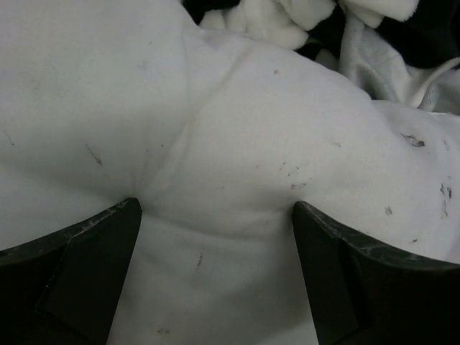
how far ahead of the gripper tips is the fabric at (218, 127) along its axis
17 mm
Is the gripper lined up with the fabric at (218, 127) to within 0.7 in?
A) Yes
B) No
B) No
